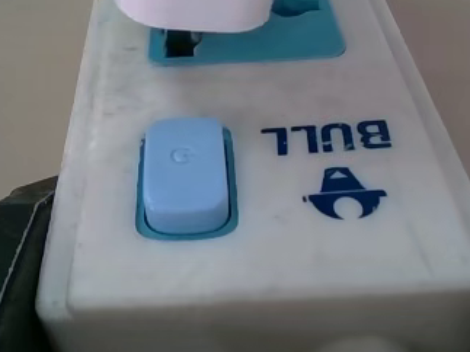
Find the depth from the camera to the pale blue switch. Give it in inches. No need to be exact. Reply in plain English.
About 3 inches from the camera.
